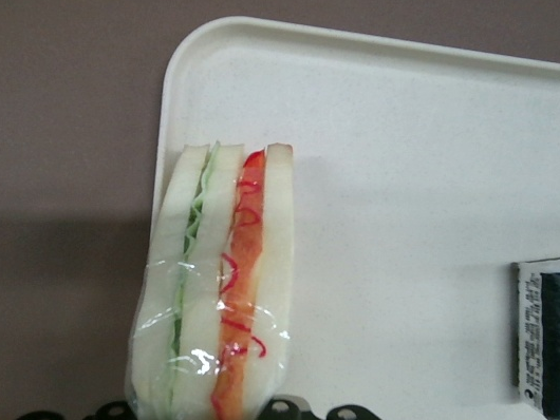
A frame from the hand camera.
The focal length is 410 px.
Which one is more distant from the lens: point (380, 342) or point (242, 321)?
point (380, 342)

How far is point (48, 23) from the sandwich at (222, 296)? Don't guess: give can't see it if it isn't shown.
around 6.2 inches

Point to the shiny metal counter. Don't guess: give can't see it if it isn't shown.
can't see it

